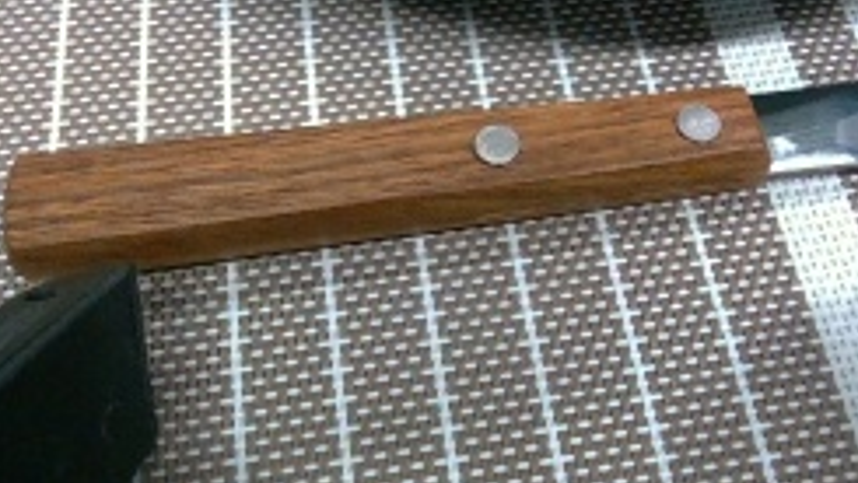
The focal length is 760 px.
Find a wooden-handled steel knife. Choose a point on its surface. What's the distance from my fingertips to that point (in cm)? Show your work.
Where the fingertips would meet: pixel (516, 320), depth ≈ 11.4 cm
Wooden-handled steel knife: pixel (393, 176), depth ≈ 9.6 cm
Ahead = object depth - fingertip depth = 9.6 - 11.4 = -1.8 cm
Right of the fingertips ≈ -1.7 cm
Down from the fingertips ≈ -1.9 cm
Total distance = sqrt(ahead^2 + right^2 + down^2) = sqrt((-1.8)^2 + (-1.7)^2 + (-1.9)^2) = 3.1 cm
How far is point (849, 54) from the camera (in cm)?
11.9
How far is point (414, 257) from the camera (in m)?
0.10
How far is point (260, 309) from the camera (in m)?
0.10
